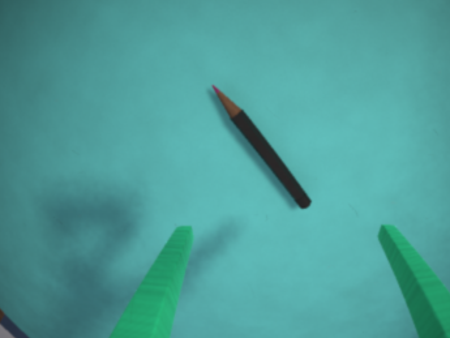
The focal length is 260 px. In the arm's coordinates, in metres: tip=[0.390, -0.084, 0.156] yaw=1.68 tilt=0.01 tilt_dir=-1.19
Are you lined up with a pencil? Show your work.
Pencil: pixel (264, 150)
Where the gripper would land: (277, 148)
Gap right in the image ≈ -0.008 m
Gap up in the image ≈ 0.001 m
Image right, in the arm's axes = (cos(yaw), sin(yaw)) = (cos(1.68), sin(1.68)) = (-0.109, 0.994)
Image up, in the arm's axes = (-sin(yaw), cos(yaw)) = (-0.994, -0.109)
Move = gap right · image right + gap up · image up = -0.008 · (-0.109, 0.994) + 0.001 · (-0.994, -0.109) = (0.000, -0.008) m
Goal = tip + move = (0.390, -0.084) + (0.000, -0.008) = (0.390, -0.092) m
Length of the move = √(0.000² + (-0.008)²) = 0.008 m
Lined up (within 0.02 m)? 0.008 < 0.02, so yes
